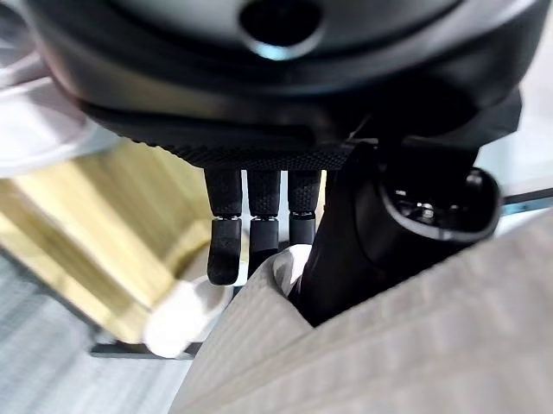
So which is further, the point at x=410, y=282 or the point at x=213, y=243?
The point at x=213, y=243.
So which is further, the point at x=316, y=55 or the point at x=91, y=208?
The point at x=91, y=208.
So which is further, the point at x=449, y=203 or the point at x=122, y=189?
The point at x=122, y=189.
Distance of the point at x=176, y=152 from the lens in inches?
3.4 in.
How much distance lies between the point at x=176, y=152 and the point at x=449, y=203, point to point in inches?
3.1 in.
